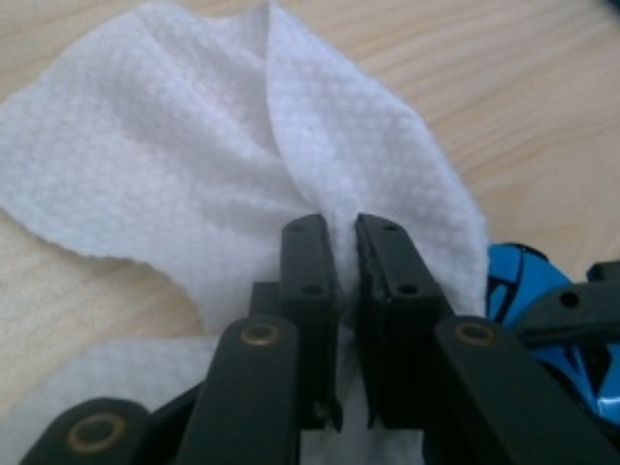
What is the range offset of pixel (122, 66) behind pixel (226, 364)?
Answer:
Pixel (122, 66) is farther by 0.034 m.
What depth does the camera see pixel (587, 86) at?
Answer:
0.180 m from the camera.
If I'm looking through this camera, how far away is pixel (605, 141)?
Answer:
0.175 m from the camera.
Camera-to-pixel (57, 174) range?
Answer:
Its depth is about 0.090 m.
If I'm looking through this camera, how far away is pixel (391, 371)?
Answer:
The depth is 0.073 m.
